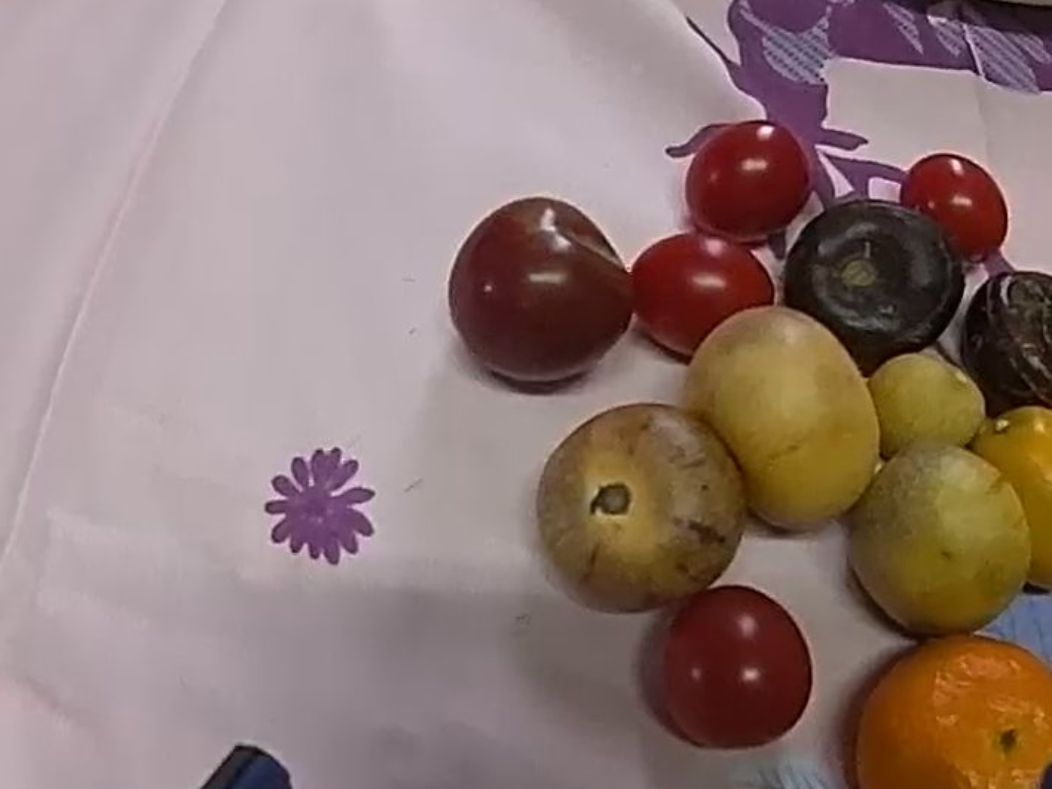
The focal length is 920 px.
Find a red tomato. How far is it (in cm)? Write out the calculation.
Pixel: (749, 174)
Edges: (687, 182), (810, 182)
Span in the image = 810 - 687 = 123 px
Actual span ≈ 3.1 cm
Distance = focal length · actual span / span in the image = 920 · 3.1 / 123 = 23.2 cm
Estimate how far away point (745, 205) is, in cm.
21.5
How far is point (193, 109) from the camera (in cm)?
22.4
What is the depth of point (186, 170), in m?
0.22
